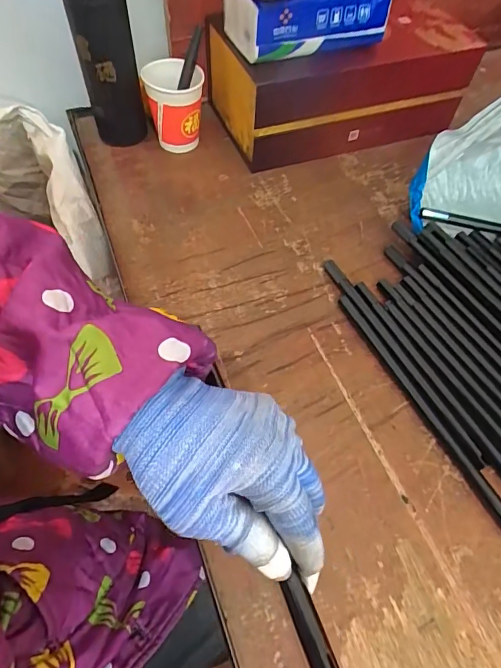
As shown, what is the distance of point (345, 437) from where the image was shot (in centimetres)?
34.4

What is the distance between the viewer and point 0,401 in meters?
0.24

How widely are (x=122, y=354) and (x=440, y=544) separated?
0.27 meters

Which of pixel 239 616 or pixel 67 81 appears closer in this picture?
pixel 239 616

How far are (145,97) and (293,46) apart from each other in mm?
177

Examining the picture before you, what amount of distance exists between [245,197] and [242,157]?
68mm

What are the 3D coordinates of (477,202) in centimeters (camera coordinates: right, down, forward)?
(27.5, -16.0, 50.3)

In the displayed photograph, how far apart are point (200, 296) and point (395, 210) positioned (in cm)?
26.4

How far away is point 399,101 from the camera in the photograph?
51.2 cm

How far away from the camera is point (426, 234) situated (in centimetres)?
43.1

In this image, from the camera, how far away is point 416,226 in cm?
46.1

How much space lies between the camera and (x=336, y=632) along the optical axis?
10.83 inches

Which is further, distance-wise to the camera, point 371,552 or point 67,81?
point 67,81

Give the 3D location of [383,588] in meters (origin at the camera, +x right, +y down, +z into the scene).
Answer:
(0.090, 0.173, 0.290)

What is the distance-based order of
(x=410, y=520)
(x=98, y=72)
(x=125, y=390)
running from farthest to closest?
(x=98, y=72) → (x=410, y=520) → (x=125, y=390)

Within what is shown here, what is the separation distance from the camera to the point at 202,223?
1.516 feet

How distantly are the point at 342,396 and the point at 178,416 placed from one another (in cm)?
20.2

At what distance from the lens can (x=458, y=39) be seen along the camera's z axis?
49.8cm

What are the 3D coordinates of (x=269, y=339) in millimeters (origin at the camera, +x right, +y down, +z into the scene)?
(17, 5, 389)

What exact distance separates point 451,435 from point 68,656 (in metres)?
0.34

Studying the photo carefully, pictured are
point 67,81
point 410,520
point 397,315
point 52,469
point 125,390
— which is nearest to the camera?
point 125,390

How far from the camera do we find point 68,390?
0.20 metres

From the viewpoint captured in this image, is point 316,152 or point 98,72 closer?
point 98,72
